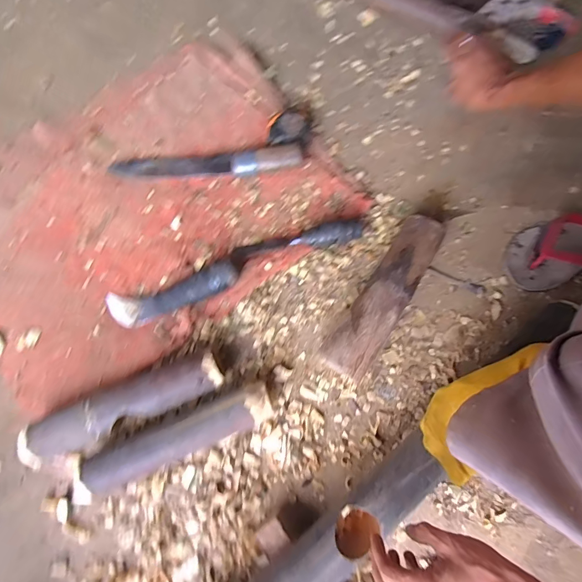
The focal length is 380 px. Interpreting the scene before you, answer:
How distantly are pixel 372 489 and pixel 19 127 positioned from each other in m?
0.789

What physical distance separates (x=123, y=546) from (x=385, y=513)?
36.3 cm

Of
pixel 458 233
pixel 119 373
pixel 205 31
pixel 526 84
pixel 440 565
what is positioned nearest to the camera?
pixel 440 565

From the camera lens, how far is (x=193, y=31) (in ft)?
2.251

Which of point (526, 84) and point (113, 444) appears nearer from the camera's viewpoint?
point (526, 84)

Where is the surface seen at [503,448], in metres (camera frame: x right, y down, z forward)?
(0.162, 0.121, 0.284)

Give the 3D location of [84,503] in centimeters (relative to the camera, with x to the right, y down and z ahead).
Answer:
(-28.3, 29.2, 51.1)

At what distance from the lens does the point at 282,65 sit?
0.659 metres

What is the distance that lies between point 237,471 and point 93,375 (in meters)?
0.249

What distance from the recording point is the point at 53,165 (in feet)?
2.052

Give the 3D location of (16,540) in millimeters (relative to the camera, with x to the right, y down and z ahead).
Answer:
(-379, 346, 514)

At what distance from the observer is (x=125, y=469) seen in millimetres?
486

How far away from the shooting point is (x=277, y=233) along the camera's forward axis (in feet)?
1.986

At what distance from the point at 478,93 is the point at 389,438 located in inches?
19.42

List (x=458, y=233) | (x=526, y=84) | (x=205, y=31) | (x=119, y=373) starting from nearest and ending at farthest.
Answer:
1. (x=526, y=84)
2. (x=119, y=373)
3. (x=458, y=233)
4. (x=205, y=31)

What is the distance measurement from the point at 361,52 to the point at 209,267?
1.560ft

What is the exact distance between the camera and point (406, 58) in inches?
26.13

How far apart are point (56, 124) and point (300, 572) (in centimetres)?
76.5

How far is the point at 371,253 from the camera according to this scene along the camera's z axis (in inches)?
23.62

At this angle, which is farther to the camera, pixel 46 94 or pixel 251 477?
pixel 46 94

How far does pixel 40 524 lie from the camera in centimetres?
52.3

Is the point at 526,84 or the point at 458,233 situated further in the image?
the point at 458,233

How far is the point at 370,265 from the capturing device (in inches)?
23.61
